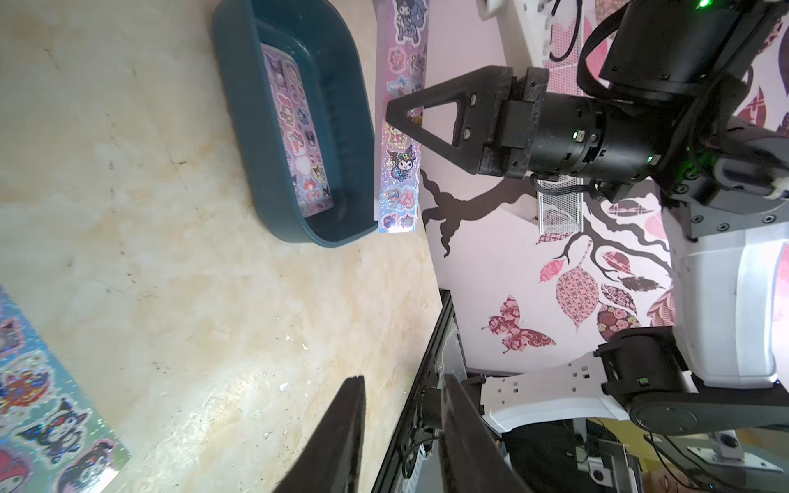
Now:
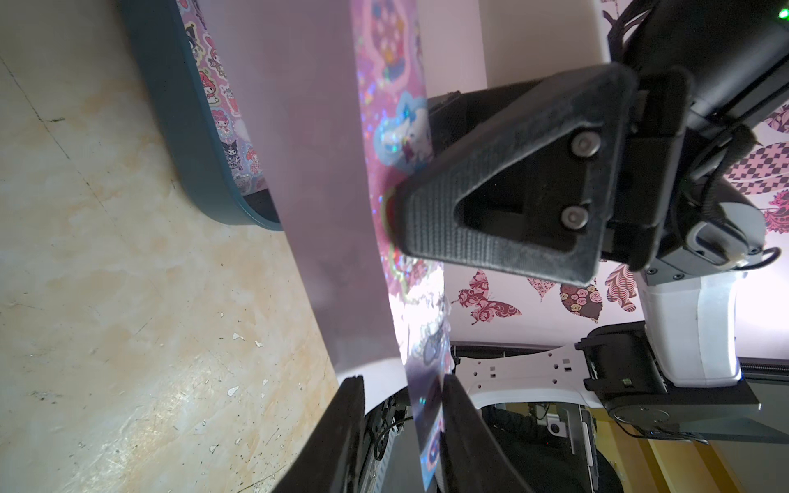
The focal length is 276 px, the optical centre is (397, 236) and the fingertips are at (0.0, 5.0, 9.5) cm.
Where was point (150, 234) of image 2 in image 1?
[232, 247]
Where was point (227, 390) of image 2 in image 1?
[279, 384]
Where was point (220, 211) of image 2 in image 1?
[283, 230]
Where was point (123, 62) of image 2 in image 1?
[224, 118]
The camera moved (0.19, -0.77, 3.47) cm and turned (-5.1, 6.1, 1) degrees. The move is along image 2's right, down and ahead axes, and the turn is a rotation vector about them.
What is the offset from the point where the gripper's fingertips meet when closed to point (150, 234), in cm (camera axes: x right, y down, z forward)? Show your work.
In image 1: (232, 247)
Lens distortion: small
With the camera's turn undone = (232, 247) rotated by (5.1, -6.1, -1) degrees = (189, 226)
Disparity in x = 189 - 150 = 39 px
Pixels from centre = 189 - 397 = -208 px
Depth = (focal length * move right - pixels from centre * move ahead) / disparity = (276 * 0.19 - (-208) * 3.47) / 39 = (52.44 - (-721.76)) / 39 = 774.2 / 39 = 19.9 cm
Right of the camera = (x - centre x) * depth / focal length = (150 - 397) * 19.9 / 276 = -17.8 cm
Down from the camera = (y - centre y) * depth / focal length = (234 - 236) * 19.9 / 276 = -0.1 cm
Offset = (right, down, depth) - fingertips = (-17.8, -0.1, 19.9) - (0.0, 5.0, 9.5) = (-17.8, -5.1, 10.4) cm
Between the fingers? no
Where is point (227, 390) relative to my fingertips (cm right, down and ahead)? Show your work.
In image 1: (279, 384)
Lens distortion: small
With the camera's turn undone = (279, 384) rotated by (5.1, -6.1, -1) degrees = (251, 363)
Disparity in y = 363 - 390 = -27 px
Pixels from centre = 363 - 236 = 127 px
Depth = (focal length * move down - pixels from centre * move ahead) / disparity = (276 * (-0.77) - 127 * 3.47) / (-27) = (-212.52 - 440.69) / (-27) = -653.21 / (-27) = 24.2 cm
Right of the camera: about -14.9 cm
Down from the camera: about 12.7 cm
Offset = (right, down, depth) - fingertips = (-14.9, 12.7, 24.2) - (0.0, 5.0, 9.5) = (-14.9, 7.7, 14.7) cm
Between the fingers? no
